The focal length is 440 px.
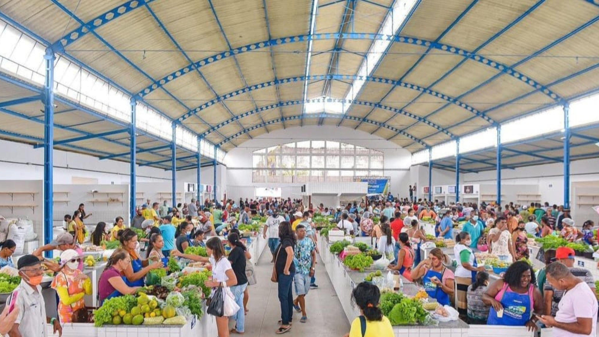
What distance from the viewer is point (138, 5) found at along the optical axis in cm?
1166

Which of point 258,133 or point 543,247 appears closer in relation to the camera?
point 543,247

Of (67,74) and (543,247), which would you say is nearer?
(543,247)

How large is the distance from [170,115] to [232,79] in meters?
4.52

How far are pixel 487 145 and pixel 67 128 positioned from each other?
2357 centimetres

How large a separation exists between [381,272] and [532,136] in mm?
18528

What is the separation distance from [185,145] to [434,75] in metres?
16.1

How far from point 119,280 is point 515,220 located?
8286 mm

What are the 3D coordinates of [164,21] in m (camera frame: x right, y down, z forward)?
(-4.18, -4.56, 13.49)

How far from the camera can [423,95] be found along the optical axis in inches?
998

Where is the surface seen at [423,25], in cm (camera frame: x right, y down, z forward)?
(472, -544, 1659)

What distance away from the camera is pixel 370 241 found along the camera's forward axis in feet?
39.7

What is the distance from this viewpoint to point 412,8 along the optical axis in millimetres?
15609

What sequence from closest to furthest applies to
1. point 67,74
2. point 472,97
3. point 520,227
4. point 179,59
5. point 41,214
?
point 520,227 < point 41,214 < point 67,74 < point 179,59 < point 472,97

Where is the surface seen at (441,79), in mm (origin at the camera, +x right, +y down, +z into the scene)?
(7082, -4463, 21781)

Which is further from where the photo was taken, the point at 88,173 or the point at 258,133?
the point at 258,133

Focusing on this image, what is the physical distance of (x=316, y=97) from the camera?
31.5 meters

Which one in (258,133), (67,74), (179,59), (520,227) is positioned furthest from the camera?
(258,133)

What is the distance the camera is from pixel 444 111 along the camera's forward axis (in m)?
27.0

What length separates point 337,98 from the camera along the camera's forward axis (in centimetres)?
3203

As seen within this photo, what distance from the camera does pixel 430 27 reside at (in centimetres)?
1661

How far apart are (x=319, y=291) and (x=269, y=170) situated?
99.2ft

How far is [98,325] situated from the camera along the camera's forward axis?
4.41 meters
